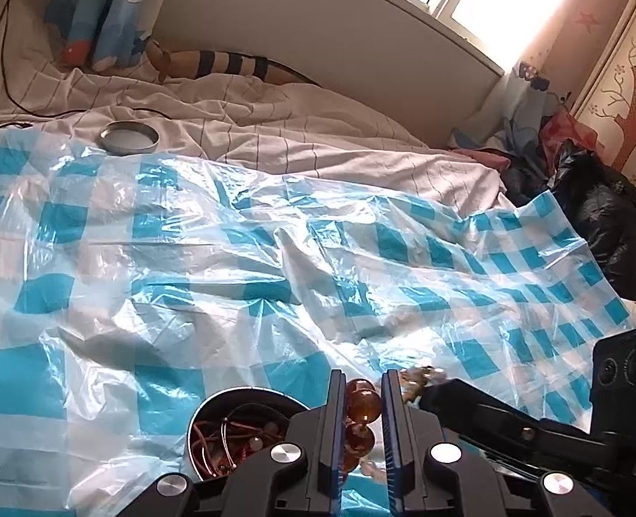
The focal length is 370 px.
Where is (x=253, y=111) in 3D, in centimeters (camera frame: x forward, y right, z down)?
(72.6, -13.8, -30.7)

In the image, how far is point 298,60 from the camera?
93.8 cm

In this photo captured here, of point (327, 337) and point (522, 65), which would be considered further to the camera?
point (522, 65)

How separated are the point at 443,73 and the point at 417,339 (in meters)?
1.057

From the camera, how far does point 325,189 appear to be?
0.610 metres

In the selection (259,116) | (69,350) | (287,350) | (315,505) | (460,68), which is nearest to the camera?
(315,505)

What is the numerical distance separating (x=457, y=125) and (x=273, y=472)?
1416 mm

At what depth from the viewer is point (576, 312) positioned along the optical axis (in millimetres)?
651

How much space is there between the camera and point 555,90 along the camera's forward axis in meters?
1.069

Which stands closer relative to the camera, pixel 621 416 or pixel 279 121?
pixel 621 416

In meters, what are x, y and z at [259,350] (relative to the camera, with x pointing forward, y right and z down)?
(0.314, -0.052, 0.079)

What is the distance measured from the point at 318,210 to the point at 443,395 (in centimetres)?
43.4

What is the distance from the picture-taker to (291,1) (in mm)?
825

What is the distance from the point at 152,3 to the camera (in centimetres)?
59.9

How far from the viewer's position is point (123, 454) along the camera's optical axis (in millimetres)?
188

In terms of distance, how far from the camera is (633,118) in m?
1.131

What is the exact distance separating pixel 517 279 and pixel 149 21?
0.964 metres

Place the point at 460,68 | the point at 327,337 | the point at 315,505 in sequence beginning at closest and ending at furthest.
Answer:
the point at 315,505, the point at 327,337, the point at 460,68

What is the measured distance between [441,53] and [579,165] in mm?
573

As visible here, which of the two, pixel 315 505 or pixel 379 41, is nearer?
pixel 315 505

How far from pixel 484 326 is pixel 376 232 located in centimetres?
20.7

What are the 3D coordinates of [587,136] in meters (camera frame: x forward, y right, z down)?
(1.037, 0.961, -0.476)

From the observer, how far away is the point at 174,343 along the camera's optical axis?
27.5cm
